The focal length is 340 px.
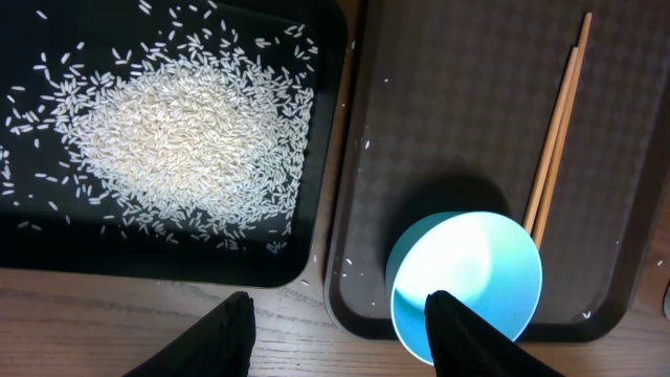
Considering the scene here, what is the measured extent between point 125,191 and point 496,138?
28.0cm

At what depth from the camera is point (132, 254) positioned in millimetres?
228

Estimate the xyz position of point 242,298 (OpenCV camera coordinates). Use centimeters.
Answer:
(-2.4, 2.8, 8.6)

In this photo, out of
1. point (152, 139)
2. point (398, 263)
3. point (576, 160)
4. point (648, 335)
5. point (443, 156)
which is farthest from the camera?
point (648, 335)

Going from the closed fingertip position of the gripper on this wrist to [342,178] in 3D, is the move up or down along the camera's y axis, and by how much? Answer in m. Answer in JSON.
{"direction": "up", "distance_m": 0.042}

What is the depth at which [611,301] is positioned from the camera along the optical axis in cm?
32.7

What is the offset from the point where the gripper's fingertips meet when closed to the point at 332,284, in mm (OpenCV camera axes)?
(-3, 40, 168)

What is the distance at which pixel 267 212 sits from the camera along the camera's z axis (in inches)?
9.79

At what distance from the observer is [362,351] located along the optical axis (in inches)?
11.32

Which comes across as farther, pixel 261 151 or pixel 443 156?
pixel 443 156

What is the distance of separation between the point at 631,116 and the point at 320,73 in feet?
0.920

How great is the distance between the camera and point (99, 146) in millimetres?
218

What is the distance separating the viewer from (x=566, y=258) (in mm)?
311

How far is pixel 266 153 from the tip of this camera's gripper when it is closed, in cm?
16.5

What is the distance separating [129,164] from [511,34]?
0.969 ft

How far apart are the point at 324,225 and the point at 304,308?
6.9cm

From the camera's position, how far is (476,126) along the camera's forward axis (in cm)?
27.0

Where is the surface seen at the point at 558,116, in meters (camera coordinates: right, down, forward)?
(0.185, -0.061, 0.283)

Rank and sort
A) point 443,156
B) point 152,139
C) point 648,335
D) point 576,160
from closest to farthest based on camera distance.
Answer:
1. point 152,139
2. point 443,156
3. point 576,160
4. point 648,335

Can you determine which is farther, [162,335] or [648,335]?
[648,335]

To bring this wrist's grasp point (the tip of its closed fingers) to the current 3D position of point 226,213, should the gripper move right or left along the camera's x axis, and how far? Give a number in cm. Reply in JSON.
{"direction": "left", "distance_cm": 7.8}

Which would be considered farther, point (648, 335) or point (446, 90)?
point (648, 335)

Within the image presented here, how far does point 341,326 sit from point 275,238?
8.6 cm

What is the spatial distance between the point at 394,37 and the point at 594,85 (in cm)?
18.3

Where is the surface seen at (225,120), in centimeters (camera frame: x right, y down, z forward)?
(-7.6, -4.6, 23.0)

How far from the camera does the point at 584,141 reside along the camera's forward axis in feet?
0.963

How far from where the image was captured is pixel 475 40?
0.847 feet
